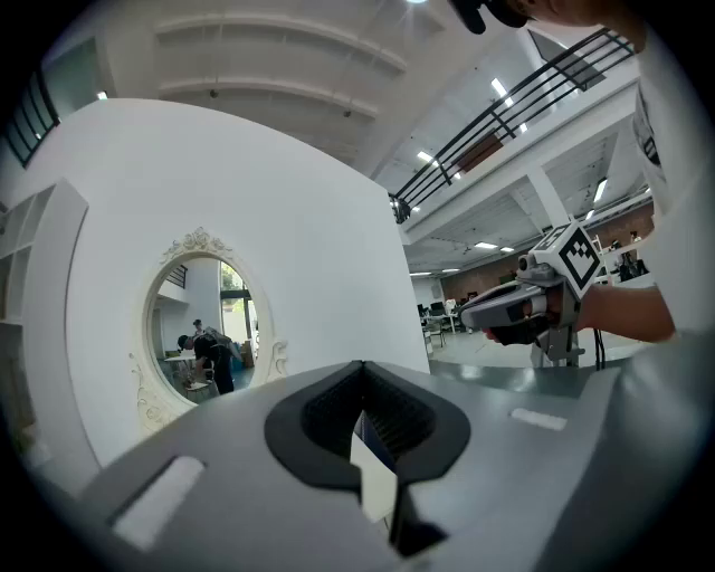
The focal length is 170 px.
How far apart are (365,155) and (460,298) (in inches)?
223.88

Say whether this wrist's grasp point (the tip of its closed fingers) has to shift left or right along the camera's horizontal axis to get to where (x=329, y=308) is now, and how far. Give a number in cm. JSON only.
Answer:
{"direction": "left", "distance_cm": 13.7}

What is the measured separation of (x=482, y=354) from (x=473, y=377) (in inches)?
41.09

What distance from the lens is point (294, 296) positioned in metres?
0.651

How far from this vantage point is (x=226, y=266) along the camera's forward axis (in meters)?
0.533

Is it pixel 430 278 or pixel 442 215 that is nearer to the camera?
pixel 442 215

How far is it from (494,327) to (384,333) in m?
0.644

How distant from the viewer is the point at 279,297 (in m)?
0.622

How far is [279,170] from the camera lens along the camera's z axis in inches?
29.11

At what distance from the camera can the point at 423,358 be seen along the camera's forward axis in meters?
0.893

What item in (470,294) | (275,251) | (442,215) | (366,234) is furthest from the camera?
(470,294)

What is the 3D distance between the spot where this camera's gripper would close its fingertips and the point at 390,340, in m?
0.756

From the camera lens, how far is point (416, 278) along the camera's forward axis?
5.385m

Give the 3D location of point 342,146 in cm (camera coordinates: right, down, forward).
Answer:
(-47.5, -390.4, 398.3)

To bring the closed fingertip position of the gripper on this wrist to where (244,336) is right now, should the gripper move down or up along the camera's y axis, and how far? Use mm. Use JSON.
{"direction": "down", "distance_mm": 133}

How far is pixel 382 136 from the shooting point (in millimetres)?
3480

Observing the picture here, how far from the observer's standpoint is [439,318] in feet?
17.068

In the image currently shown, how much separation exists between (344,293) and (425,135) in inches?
207.62

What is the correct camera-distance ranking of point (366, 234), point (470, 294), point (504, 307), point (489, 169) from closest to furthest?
point (504, 307) < point (366, 234) < point (489, 169) < point (470, 294)

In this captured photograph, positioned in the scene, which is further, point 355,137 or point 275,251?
point 355,137

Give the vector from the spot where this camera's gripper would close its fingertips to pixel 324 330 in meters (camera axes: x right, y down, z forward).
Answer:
(-0.152, 0.136, 0.567)

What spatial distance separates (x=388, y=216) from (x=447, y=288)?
219.73 inches

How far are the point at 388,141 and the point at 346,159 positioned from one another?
1.520 m

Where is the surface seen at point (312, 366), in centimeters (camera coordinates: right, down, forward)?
(-18.6, 32.8, 61.7)

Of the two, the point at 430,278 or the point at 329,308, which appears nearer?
the point at 329,308

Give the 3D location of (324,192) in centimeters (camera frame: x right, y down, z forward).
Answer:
(-18.7, -49.7, 83.5)

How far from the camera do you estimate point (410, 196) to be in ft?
11.265
